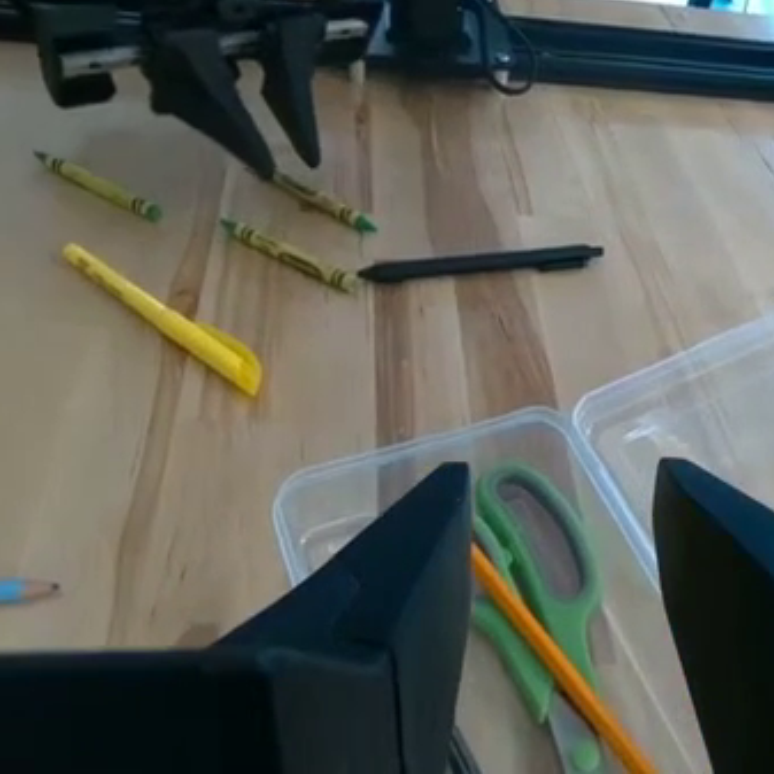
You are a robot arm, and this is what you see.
If you covered the half of the photo that doesn't show the green-handled scissors, which half would stay visible, right or left?
[A] left [B] right
Answer: [B]
Taking the top-left corner as the origin, which would have the maximum y pixel coordinate, the green crayon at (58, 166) or the green-handled scissors?
[A] the green crayon [B] the green-handled scissors
Answer: [B]
Tap the green-handled scissors on its side nearest the green crayon. Does it scoot right or left as the camera sees it?
[A] right [B] left
Answer: [A]
Sorting by position in the frame with the lowest in the image listed first, which of the green crayon or the green-handled scissors comes first?
[A] the green crayon [B] the green-handled scissors
Answer: [B]
